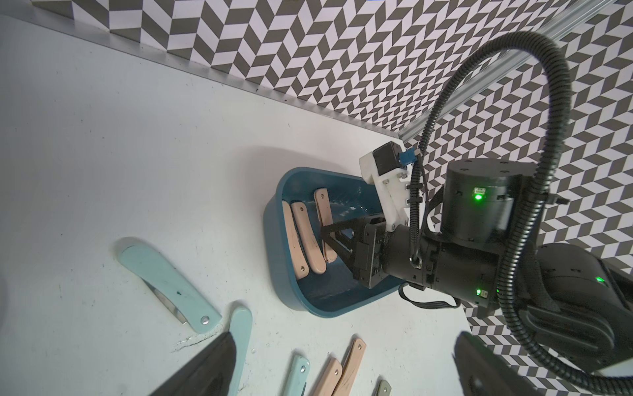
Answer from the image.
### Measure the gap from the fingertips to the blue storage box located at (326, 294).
Roughly 232 mm.

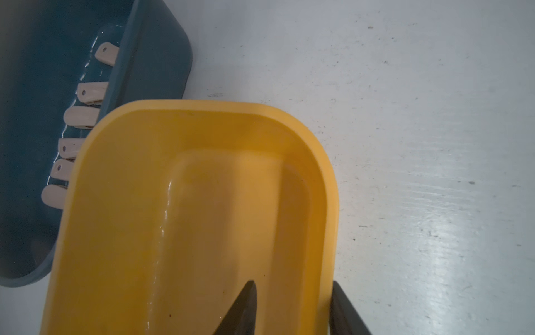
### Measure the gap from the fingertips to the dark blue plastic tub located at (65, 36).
Roughly 317 mm.

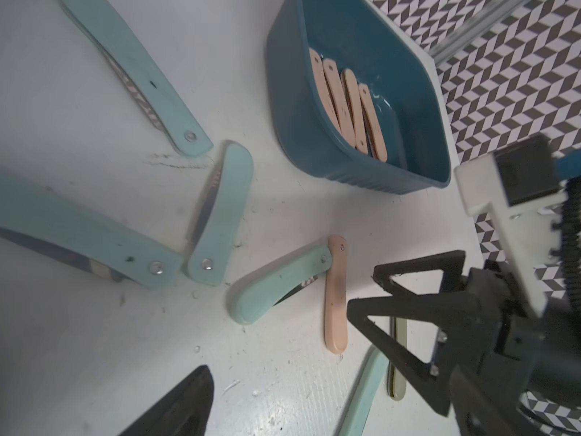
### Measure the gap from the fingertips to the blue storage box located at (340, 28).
Roughly 300 mm.

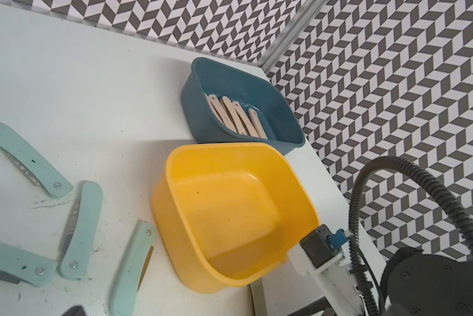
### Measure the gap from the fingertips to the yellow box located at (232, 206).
Roughly 357 mm.

